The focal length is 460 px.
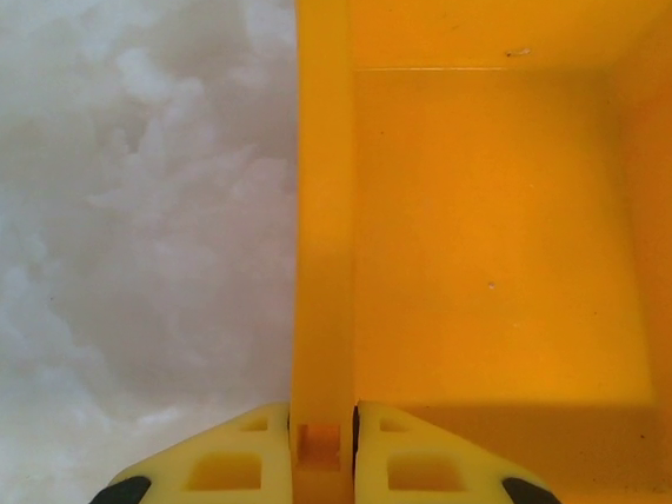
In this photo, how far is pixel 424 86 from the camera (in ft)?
0.544

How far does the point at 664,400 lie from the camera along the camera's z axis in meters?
0.148

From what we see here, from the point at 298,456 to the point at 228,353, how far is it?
83 mm

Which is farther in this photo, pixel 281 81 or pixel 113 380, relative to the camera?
pixel 281 81

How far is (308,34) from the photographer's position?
89 millimetres

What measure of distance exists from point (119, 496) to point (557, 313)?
5.54 inches

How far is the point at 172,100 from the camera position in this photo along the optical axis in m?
0.168

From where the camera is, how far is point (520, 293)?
0.155 metres

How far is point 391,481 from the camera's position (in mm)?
70

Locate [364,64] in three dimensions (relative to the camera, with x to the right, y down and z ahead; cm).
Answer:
(1.0, -6.6, 16.4)

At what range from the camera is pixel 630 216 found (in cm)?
16.0

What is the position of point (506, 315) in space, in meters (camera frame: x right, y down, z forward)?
(0.056, 0.021, 0.154)

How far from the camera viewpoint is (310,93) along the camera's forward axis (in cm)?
8.6

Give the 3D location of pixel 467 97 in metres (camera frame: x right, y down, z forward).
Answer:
(0.047, -0.055, 0.166)

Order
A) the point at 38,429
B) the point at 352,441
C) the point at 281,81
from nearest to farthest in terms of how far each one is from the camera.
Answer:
the point at 352,441 → the point at 38,429 → the point at 281,81

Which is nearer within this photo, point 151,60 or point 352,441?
point 352,441

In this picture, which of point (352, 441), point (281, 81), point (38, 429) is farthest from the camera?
point (281, 81)

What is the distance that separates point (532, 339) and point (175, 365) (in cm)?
11.7

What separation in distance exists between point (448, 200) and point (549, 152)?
4.0 cm

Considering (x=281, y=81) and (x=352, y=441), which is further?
(x=281, y=81)

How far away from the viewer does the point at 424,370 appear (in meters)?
0.149

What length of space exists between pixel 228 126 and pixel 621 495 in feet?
0.582

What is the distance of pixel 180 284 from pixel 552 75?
150 mm
